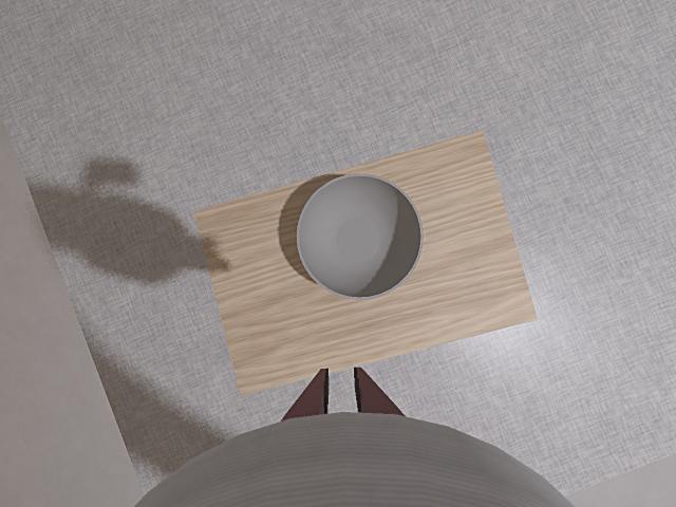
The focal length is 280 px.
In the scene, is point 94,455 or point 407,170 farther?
point 94,455

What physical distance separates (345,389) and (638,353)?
0.37 m

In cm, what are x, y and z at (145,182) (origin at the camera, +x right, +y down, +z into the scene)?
(-26.4, -9.8, 38.3)

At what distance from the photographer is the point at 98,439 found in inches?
45.08

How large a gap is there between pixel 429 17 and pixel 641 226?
38.4cm

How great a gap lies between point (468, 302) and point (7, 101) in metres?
0.69

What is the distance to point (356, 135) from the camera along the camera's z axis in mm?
372

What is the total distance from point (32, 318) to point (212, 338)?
4.523 feet

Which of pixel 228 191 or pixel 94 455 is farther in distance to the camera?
pixel 94 455

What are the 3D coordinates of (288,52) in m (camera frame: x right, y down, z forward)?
(-0.066, -0.272, 0.379)

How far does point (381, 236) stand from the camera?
0.36 m

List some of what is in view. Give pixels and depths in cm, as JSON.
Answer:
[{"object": "bowl", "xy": [359, 237], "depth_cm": 36.4}]

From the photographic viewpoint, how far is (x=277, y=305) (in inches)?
14.57

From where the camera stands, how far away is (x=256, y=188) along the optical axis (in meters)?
0.38

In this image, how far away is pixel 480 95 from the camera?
14.41 inches

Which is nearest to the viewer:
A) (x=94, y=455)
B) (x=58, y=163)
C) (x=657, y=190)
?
(x=657, y=190)

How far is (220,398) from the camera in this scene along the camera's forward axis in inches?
14.58

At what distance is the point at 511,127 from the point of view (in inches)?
14.30
